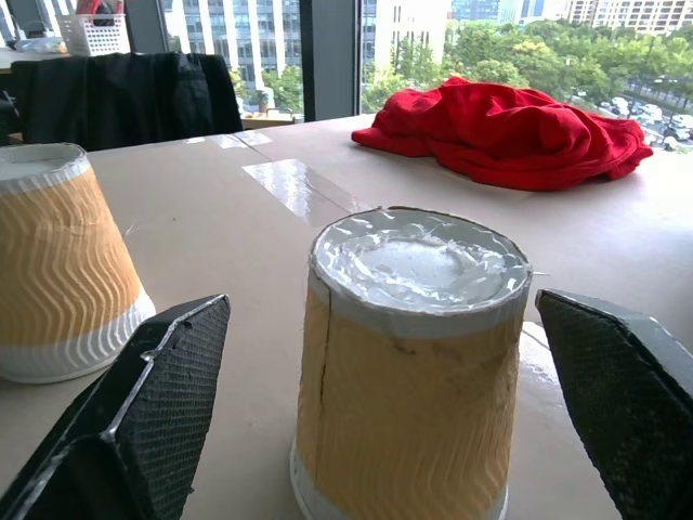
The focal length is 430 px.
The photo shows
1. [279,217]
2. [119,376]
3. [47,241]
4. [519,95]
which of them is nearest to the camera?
[119,376]

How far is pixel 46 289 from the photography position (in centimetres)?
15.5

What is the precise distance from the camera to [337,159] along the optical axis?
0.445 meters

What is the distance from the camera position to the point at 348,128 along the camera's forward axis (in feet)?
1.853

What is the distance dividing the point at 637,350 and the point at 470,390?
1.36 inches

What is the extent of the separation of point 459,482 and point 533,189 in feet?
1.041

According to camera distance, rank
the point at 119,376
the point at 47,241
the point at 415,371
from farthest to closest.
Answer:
the point at 47,241
the point at 415,371
the point at 119,376

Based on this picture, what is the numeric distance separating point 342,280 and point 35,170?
0.135 m

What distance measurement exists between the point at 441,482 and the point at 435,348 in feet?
0.119

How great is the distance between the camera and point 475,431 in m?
0.097

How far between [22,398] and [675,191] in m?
0.487

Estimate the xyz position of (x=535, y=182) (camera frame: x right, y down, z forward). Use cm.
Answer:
(16.6, -6.8, 36.1)

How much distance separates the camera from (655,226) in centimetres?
30.8

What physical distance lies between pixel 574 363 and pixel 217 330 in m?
0.075

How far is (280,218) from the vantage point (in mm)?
310

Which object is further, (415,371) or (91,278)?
(91,278)

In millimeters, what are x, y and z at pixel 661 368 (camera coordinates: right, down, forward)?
(47, 16, 62)

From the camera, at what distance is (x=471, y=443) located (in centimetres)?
9.8

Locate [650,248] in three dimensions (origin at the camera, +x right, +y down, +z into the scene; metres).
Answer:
(0.203, -0.009, 0.276)

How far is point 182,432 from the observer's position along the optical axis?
0.072m

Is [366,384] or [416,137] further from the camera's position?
[416,137]

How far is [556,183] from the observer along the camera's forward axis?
361 millimetres

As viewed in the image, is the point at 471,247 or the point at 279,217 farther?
the point at 279,217
